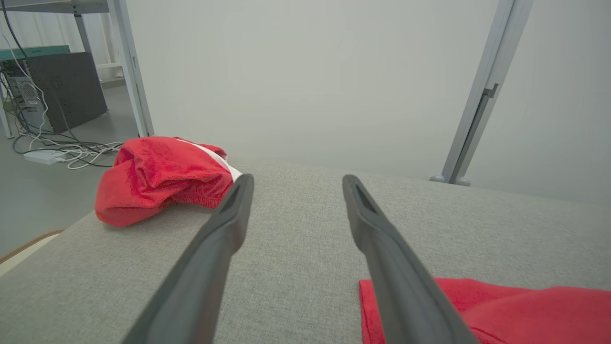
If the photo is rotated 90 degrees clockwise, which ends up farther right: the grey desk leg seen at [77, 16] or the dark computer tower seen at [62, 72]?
the grey desk leg
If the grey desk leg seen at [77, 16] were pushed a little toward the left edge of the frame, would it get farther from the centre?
yes
